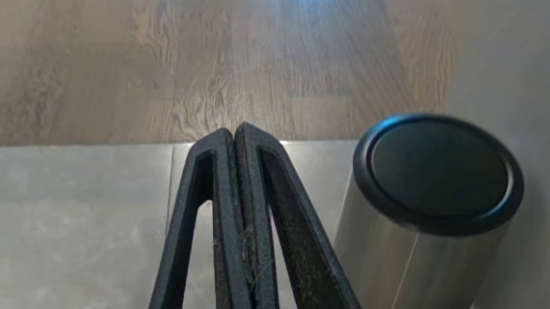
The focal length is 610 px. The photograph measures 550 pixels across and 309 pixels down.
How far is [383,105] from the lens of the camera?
1.29 metres

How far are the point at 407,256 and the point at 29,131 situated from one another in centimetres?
82.0

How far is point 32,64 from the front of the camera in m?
1.35

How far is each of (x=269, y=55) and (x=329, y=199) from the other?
0.43 metres

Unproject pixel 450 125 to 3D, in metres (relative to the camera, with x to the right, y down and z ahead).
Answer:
(0.224, -0.038, 0.831)

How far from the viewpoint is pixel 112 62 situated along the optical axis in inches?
53.56

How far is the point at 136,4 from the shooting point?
1.52 metres

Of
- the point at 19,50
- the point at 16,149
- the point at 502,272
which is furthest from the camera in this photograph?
the point at 19,50

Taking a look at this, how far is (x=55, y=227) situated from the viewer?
1.04 meters

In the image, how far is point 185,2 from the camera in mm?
1528

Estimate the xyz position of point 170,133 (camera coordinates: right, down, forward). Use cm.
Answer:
(-21.7, -4.3, 121.5)

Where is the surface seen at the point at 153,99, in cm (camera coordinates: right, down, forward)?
(-26.5, -12.0, 128.3)

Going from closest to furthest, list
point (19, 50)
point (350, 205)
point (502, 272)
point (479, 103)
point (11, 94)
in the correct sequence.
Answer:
point (350, 205) < point (502, 272) < point (479, 103) < point (11, 94) < point (19, 50)

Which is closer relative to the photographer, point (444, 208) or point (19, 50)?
point (444, 208)

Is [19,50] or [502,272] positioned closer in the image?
[502,272]

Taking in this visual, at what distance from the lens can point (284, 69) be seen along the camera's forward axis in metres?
1.36

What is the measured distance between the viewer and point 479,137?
0.82 meters

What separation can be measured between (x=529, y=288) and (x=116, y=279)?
611mm

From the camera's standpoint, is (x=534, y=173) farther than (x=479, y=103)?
No

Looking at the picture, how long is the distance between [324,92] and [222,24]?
12.98 inches

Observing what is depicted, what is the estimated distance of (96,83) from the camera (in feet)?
4.29

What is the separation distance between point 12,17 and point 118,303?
0.89 metres

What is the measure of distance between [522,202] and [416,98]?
524 mm
